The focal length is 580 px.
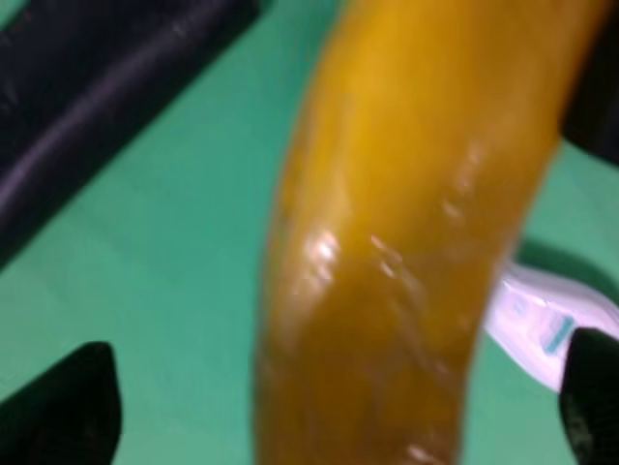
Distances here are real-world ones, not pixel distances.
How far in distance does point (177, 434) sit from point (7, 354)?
9.3 centimetres

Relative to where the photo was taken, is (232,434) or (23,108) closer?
(23,108)

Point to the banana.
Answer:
(406, 243)

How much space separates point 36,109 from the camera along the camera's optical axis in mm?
242

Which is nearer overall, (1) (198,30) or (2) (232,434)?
(1) (198,30)

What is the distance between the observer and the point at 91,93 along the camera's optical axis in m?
0.24

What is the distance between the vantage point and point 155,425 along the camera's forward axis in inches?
11.84

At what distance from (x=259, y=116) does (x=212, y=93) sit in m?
0.02

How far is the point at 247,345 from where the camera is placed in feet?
0.96

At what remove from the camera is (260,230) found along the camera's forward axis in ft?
0.93

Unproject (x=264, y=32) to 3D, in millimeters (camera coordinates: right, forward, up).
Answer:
(-23, 267, 92)

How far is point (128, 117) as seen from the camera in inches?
9.90

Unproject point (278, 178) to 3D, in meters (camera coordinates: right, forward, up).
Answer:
(-0.017, 0.278, 0.027)

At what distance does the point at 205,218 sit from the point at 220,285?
1.33 inches

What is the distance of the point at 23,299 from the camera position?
11.35 inches

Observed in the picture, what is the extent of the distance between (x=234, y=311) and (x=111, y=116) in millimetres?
107

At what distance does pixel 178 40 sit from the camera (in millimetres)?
242

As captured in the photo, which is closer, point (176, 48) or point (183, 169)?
point (176, 48)
